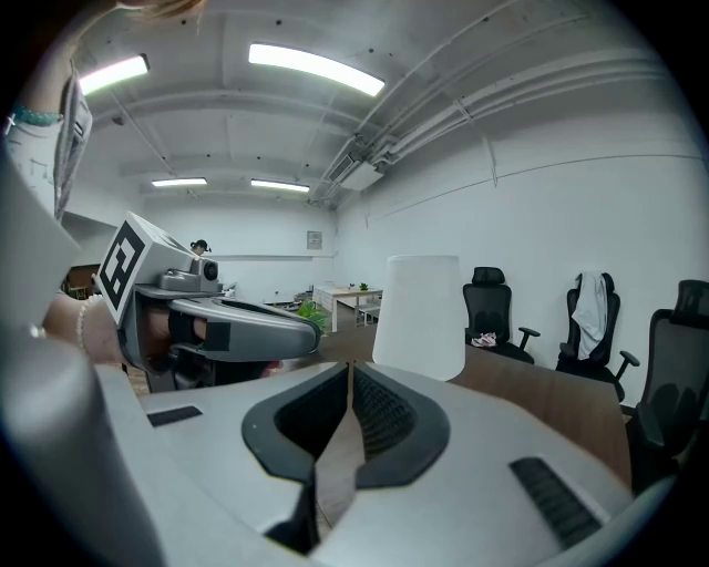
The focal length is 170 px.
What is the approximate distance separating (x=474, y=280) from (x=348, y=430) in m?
1.748

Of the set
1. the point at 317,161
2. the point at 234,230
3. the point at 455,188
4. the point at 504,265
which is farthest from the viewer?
the point at 234,230

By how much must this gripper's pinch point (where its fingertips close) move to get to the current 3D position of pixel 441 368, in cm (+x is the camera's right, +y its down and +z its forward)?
(12.8, 6.8, 9.7)

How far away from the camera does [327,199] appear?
4.655 metres

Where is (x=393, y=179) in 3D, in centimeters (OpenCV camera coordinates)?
(74.8, -193.6, 286.6)

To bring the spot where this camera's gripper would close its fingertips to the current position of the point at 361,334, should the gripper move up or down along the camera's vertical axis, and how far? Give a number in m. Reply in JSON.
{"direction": "down", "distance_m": 0.247}

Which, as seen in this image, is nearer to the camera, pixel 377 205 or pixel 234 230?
pixel 377 205

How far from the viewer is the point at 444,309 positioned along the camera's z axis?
20.7 cm

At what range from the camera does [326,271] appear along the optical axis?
5.389 metres

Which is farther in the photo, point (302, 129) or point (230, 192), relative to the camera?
point (230, 192)

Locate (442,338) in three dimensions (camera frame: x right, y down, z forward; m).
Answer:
(0.119, 0.077, 0.205)

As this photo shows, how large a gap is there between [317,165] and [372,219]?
183.0 cm

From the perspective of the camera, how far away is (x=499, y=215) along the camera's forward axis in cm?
140.9

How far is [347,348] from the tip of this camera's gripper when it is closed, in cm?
70.1

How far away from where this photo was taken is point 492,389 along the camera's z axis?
0.379 metres

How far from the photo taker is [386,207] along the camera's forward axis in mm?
3119

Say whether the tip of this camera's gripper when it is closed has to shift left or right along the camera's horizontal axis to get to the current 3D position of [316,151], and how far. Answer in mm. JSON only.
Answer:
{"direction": "left", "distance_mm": 774}

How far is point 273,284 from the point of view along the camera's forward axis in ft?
15.461

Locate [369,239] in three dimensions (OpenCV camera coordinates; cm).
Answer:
(33.3, -93.1, 366.1)

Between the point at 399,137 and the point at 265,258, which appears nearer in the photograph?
the point at 399,137

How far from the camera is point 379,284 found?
11.014ft

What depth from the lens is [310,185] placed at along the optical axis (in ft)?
13.066

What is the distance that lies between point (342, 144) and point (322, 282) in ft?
12.752

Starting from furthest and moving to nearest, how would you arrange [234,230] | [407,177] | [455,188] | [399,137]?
[234,230]
[407,177]
[399,137]
[455,188]

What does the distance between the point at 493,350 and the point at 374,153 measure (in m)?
3.213

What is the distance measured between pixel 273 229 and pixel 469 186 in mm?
4759

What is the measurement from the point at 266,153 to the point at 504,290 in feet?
15.029
